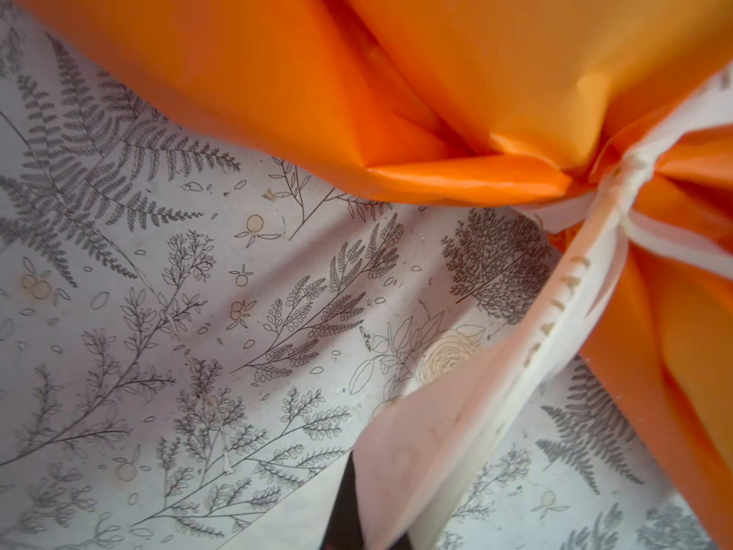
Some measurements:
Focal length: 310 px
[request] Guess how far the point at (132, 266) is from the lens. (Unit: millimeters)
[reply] 152
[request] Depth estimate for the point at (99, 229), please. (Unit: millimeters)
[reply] 151
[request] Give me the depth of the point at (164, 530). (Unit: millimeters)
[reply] 155
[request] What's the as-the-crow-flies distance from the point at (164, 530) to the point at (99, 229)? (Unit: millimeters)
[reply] 147
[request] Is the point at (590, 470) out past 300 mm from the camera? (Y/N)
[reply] N
